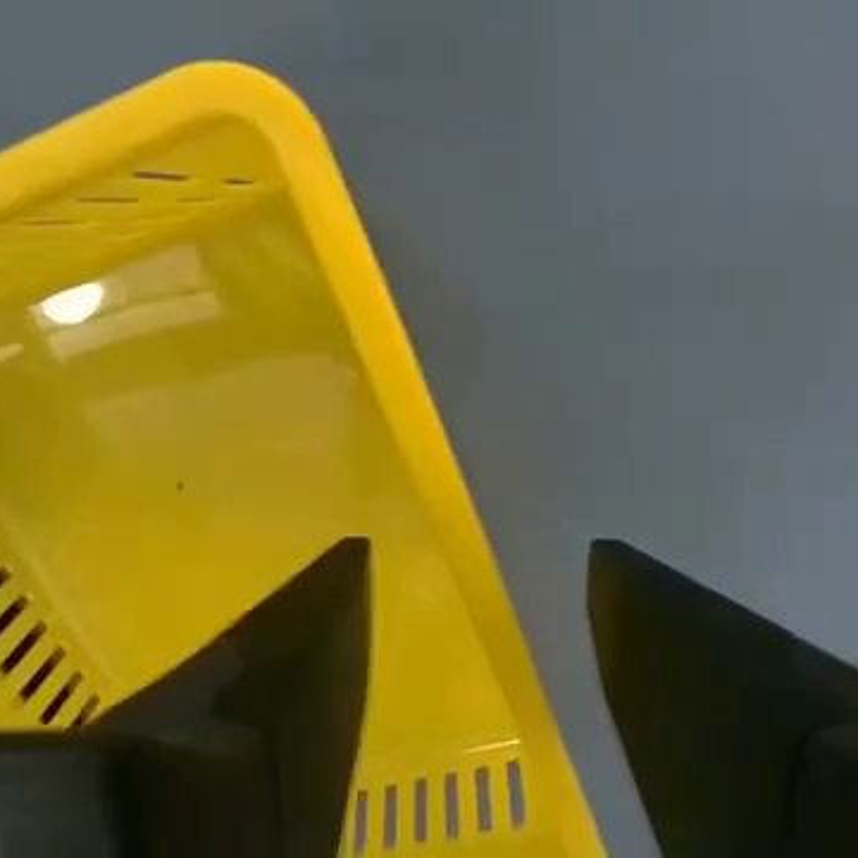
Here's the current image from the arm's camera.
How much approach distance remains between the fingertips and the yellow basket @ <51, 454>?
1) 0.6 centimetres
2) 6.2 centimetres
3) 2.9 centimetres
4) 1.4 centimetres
2)

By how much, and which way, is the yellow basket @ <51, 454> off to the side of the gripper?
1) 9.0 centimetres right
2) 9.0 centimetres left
2)

